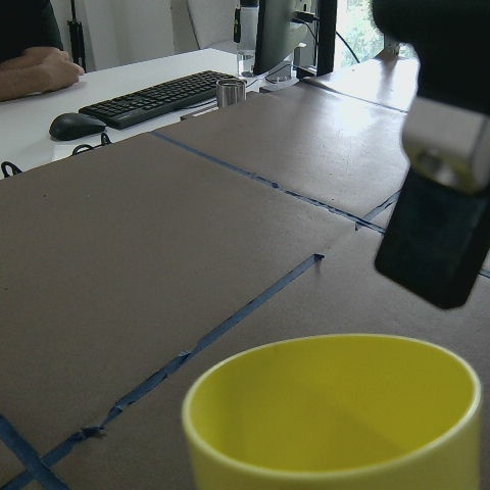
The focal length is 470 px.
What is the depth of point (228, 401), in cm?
15.3
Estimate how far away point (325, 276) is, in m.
0.473
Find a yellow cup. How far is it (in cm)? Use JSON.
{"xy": [333, 419], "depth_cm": 16.4}
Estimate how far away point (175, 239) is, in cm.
51.5
